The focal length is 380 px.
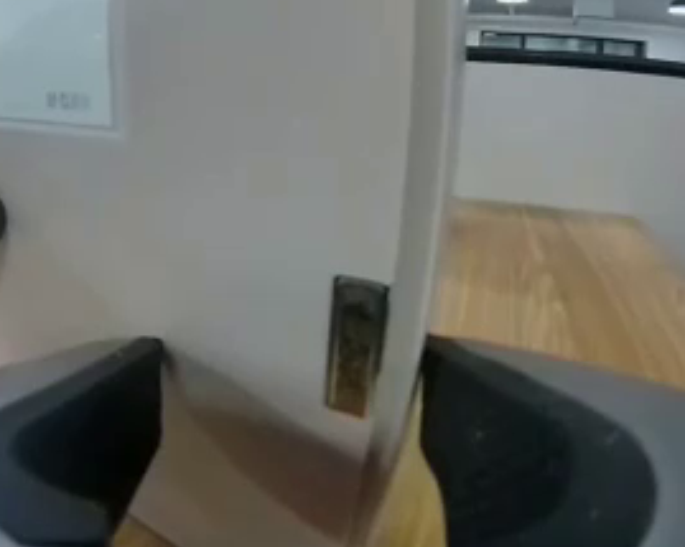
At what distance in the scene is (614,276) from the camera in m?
0.433

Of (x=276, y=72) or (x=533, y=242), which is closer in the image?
(x=276, y=72)

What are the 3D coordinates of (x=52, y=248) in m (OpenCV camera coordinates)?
(-0.091, -0.003, 0.103)

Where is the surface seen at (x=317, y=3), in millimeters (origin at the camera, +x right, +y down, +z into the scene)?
(-3, -45, 54)

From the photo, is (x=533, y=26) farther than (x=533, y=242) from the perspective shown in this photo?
Yes

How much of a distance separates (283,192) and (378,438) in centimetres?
6.0

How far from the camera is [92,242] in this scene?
9.7cm

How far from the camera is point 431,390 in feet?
0.307

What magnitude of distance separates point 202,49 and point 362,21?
3.4 centimetres

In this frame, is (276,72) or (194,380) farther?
(194,380)

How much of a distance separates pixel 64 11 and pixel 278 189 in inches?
3.04

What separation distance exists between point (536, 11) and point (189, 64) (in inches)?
255.86

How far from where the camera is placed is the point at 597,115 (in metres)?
0.529

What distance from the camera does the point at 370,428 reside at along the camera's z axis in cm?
9.0

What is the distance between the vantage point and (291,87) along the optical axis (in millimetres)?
63

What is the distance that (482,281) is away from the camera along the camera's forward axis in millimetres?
427

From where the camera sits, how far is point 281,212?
2.95 inches
